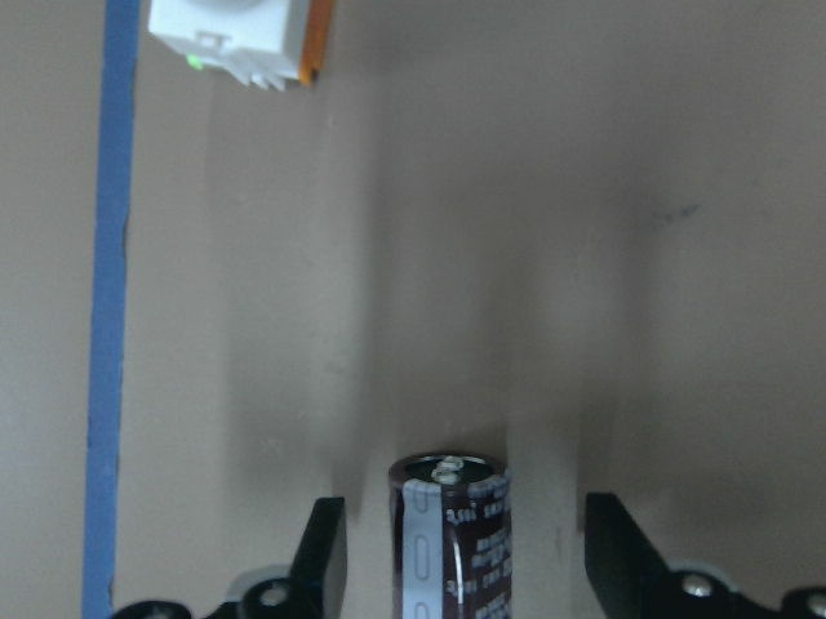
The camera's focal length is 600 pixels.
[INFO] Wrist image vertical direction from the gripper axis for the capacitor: Up
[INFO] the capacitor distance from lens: 13 centimetres
